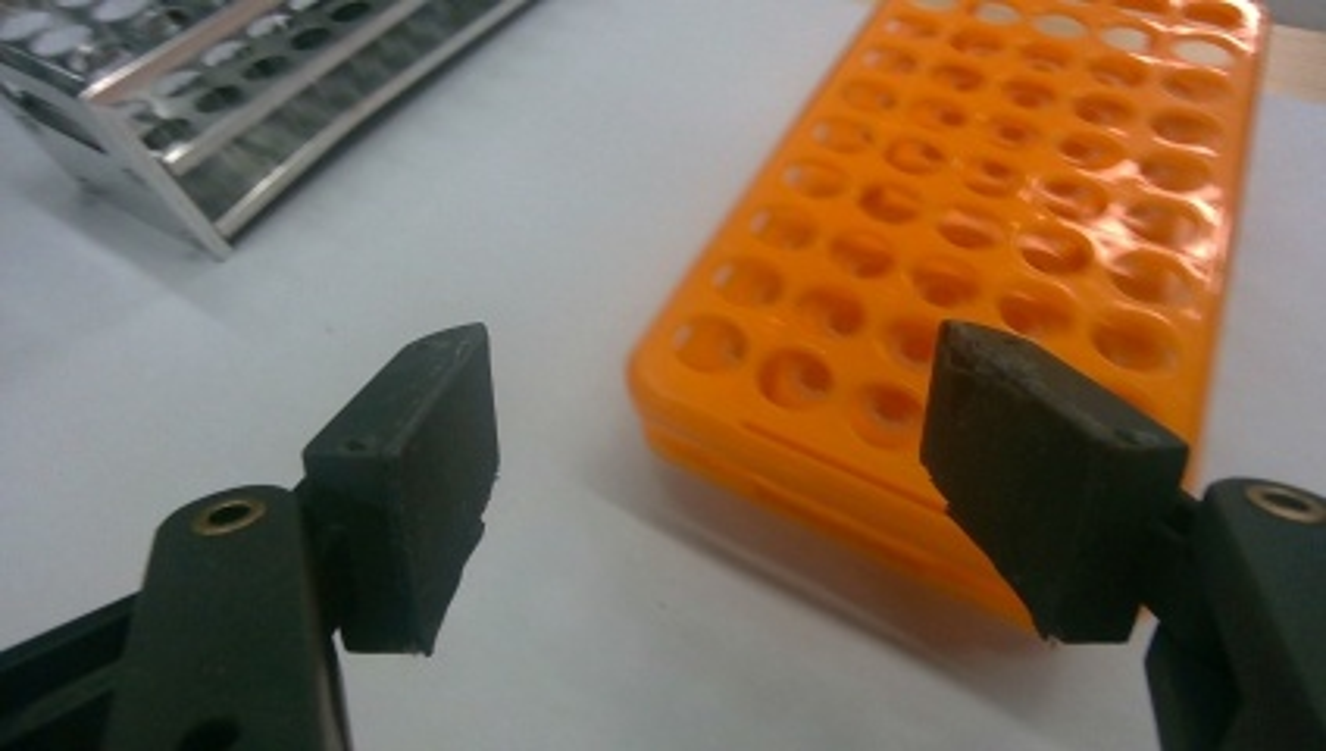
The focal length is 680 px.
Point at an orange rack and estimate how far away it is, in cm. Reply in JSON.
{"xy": [996, 186], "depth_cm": 19.5}
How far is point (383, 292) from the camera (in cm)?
25.4
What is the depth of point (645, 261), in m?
0.25
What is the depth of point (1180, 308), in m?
0.16
